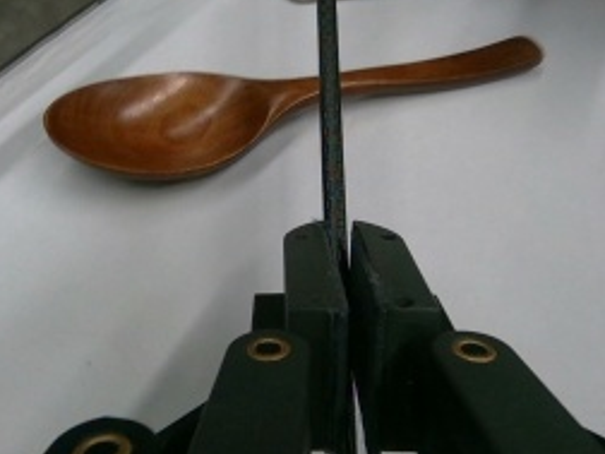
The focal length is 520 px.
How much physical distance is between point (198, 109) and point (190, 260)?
4.8cm

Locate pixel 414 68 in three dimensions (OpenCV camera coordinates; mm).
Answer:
(40, -57, 190)

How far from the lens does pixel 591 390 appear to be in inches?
5.46

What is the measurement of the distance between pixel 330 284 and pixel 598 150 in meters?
0.15

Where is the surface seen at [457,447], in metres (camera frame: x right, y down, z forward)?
(0.018, 0.026, 0.061)

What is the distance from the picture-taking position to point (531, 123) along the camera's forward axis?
0.632 feet

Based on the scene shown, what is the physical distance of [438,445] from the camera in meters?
0.07

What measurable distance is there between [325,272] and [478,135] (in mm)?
122

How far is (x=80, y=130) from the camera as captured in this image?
0.477 feet

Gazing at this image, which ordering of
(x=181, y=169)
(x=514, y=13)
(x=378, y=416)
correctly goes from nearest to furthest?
1. (x=378, y=416)
2. (x=181, y=169)
3. (x=514, y=13)

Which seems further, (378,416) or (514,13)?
(514,13)

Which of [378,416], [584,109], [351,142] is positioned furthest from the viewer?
[584,109]

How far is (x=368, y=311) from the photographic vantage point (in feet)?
0.27

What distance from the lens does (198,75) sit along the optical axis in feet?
0.54

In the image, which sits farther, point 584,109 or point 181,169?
point 584,109

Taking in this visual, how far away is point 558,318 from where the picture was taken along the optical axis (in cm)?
15.0

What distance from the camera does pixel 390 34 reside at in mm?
212

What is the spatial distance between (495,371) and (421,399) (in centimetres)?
1.3

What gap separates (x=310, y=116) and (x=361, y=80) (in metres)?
0.02

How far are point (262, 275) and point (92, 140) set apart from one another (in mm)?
61

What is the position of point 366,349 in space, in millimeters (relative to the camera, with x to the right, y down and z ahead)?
(10, 19, 80)

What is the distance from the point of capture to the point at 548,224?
0.17 meters

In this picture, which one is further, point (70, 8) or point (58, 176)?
point (70, 8)
